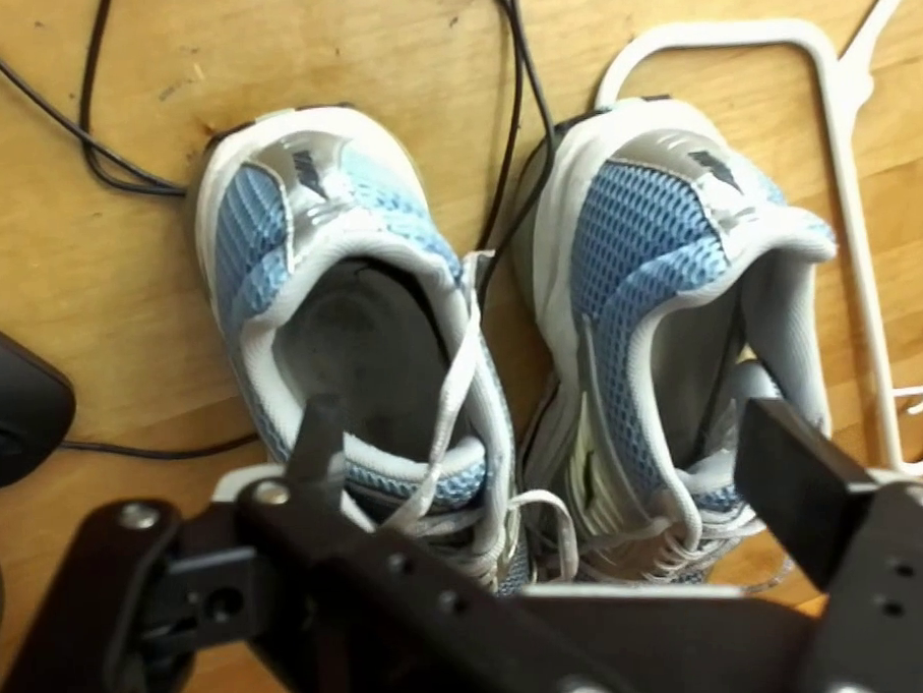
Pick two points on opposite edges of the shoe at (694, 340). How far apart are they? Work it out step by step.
Real span ~ 9.5 cm
Endpoints: (545, 340), (816, 340)
Span in the image = 816 - 545 = 271 px
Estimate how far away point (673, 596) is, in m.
0.10
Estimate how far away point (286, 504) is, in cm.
11.2
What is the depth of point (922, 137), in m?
0.34
